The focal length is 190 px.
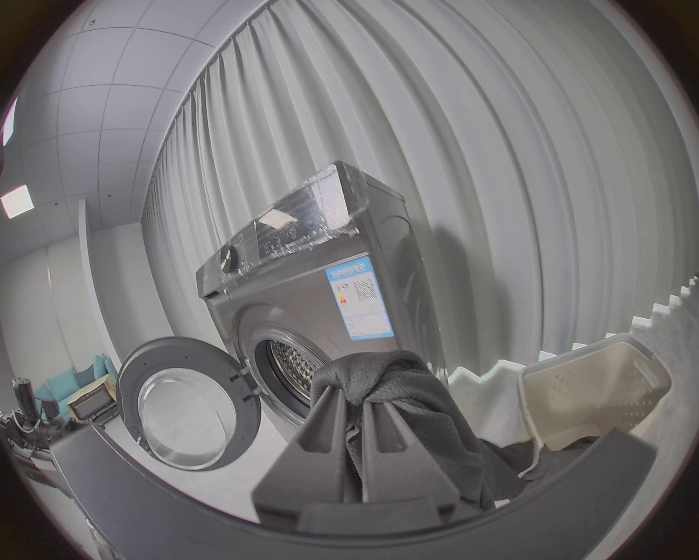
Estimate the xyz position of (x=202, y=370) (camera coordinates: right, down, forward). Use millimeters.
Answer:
(-416, 255, 415)

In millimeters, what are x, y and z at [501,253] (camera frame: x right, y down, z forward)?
(593, -103, 618)

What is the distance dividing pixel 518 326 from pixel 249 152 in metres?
1.69

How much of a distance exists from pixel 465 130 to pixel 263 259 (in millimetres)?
825

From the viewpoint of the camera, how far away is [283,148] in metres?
0.81

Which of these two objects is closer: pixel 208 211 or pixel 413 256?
pixel 413 256

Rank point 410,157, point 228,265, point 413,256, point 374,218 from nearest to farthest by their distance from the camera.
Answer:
point 374,218 → point 228,265 → point 413,256 → point 410,157

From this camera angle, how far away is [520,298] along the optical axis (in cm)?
59.5

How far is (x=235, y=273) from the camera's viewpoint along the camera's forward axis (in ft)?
1.18

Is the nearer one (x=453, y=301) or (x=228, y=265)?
(x=228, y=265)

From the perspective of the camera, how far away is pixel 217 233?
3.927 ft

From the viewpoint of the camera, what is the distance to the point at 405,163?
0.68 m

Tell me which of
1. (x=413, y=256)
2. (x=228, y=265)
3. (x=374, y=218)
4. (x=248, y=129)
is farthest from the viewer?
(x=248, y=129)

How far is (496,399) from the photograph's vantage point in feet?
1.89

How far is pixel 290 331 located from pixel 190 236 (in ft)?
5.84

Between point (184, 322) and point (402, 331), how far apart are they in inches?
119.18

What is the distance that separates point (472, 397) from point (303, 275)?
872 millimetres

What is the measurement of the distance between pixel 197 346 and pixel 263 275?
0.35 metres

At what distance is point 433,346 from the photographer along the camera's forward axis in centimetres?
42.7

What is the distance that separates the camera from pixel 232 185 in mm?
1038

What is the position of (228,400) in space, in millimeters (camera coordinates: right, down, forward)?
(-359, 359, 440)

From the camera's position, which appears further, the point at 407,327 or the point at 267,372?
the point at 267,372

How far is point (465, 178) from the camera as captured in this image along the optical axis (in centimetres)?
59.6
